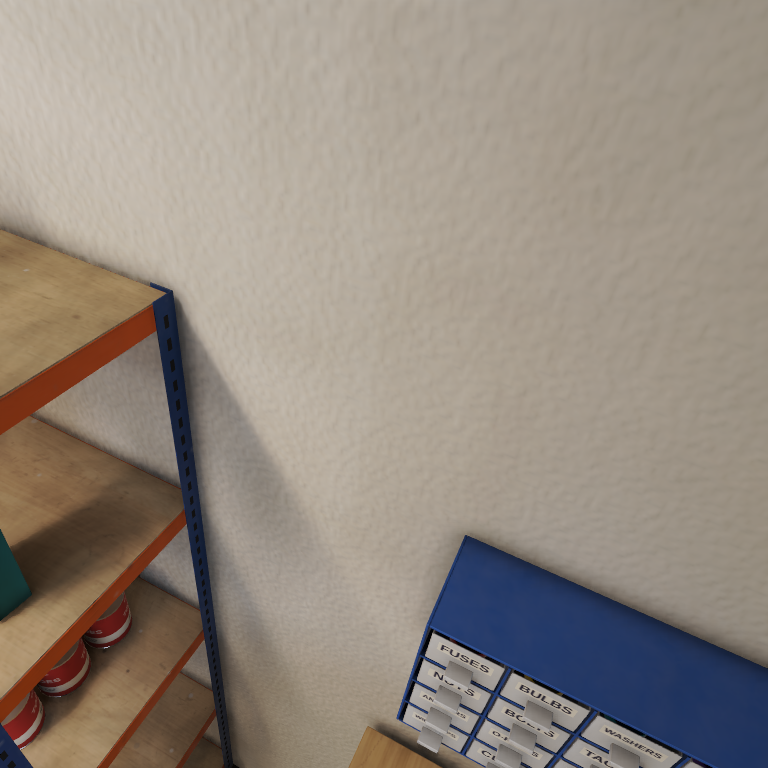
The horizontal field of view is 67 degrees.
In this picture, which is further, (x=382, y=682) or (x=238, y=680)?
(x=238, y=680)

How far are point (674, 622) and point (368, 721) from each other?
0.815m

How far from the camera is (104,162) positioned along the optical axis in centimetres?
71.3

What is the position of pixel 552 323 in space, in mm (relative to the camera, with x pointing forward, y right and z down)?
(578, 168, -60)

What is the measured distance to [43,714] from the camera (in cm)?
111.6

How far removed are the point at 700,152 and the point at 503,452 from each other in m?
0.374

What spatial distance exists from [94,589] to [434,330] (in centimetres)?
67.5

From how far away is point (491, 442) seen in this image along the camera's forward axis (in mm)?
696

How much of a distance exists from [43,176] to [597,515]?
0.831 meters

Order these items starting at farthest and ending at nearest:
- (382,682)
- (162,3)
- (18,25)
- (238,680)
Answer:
(238,680)
(382,682)
(18,25)
(162,3)

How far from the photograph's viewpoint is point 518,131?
49.5cm

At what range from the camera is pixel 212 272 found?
737mm

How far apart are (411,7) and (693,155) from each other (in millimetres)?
256

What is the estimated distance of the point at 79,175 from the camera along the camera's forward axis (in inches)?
29.27

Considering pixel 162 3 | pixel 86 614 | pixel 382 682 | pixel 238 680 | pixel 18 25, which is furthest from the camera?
pixel 238 680

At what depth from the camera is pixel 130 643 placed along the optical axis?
1.252m

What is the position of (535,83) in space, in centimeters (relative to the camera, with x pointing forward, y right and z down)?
(47.0, 12.2, -24.3)

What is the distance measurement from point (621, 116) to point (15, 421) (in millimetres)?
657

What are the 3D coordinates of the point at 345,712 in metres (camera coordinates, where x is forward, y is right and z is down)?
(1.309, -0.087, 0.740)

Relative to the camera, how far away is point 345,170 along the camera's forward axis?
583 mm

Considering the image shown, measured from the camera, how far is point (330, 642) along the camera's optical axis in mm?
1154

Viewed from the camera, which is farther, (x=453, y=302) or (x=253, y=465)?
(x=253, y=465)
